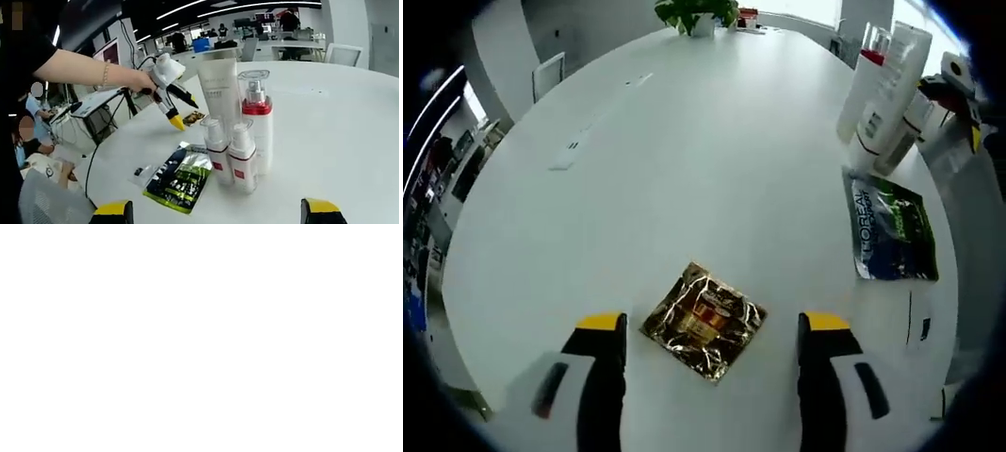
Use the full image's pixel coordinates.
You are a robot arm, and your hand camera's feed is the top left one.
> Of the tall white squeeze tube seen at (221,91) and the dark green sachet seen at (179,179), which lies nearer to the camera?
the tall white squeeze tube
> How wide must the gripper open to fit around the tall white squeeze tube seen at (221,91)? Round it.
5 centimeters
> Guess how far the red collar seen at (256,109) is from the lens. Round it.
19 centimeters
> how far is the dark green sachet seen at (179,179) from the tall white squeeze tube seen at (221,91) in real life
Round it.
18 centimeters
